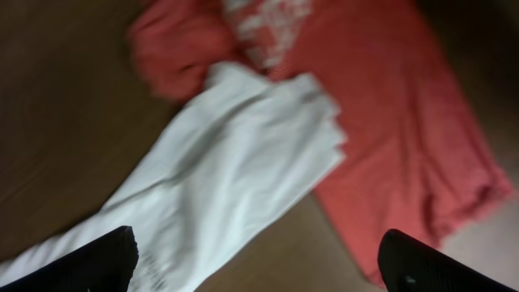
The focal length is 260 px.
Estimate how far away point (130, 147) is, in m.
0.318
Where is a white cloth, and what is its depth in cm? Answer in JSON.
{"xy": [244, 152], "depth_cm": 30.6}
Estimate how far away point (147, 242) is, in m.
0.320
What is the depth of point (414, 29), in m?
0.337
